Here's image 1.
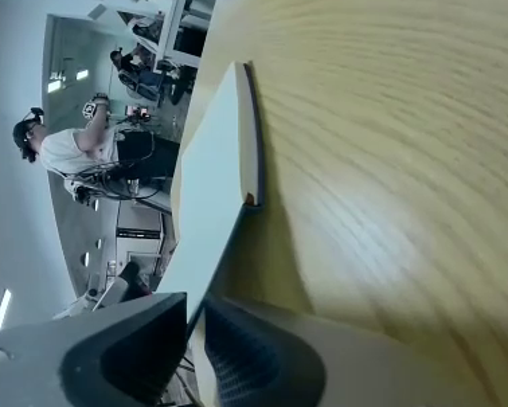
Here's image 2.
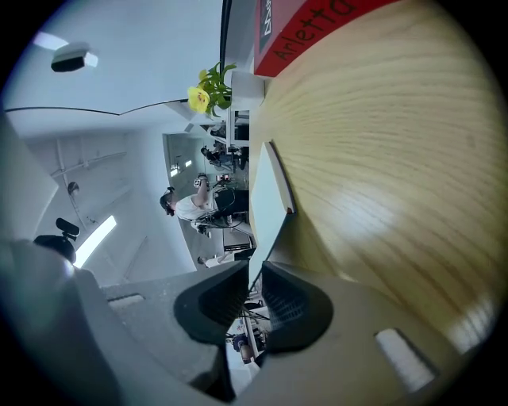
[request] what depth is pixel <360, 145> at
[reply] Approx. 0.2 ft
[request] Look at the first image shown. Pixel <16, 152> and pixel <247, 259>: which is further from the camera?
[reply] Pixel <16, 152>
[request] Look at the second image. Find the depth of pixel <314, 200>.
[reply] Approx. 0.4 ft
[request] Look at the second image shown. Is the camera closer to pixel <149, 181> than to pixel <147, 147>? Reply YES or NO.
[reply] NO
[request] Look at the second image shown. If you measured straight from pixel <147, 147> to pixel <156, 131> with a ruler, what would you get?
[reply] Approx. 1.4 ft
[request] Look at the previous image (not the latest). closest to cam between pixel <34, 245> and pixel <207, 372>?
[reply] Pixel <207, 372>
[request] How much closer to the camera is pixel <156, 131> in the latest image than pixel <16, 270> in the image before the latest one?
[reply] 2.1 ft
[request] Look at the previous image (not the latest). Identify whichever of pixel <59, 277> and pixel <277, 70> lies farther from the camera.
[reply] Pixel <59, 277>
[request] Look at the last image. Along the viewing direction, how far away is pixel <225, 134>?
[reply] Approx. 7.0 ft
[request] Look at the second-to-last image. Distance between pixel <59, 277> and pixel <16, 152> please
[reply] Approx. 11.3 ft
